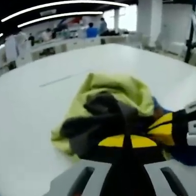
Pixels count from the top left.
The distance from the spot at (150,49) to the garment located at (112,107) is 3.64 m.
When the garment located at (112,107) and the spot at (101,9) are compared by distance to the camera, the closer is the garment located at (112,107).
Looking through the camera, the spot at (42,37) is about 4.25 m away.
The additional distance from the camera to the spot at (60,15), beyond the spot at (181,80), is 4.12 m.
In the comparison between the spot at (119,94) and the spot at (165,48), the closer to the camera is the spot at (119,94).
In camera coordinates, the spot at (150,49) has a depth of 2.96 m.
